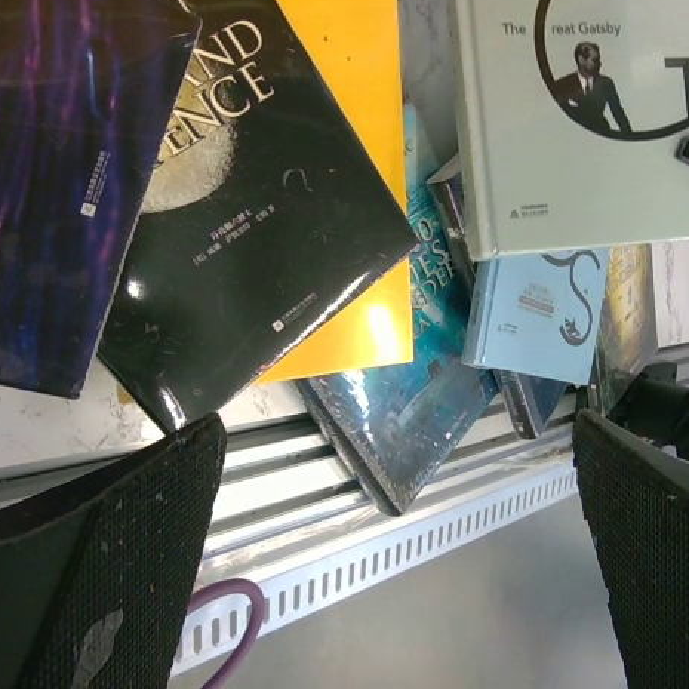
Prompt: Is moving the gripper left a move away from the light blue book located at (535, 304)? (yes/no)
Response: Yes

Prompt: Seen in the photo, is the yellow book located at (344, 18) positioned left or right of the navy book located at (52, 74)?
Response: Right

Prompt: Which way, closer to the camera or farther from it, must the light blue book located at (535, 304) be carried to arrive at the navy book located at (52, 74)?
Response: Closer

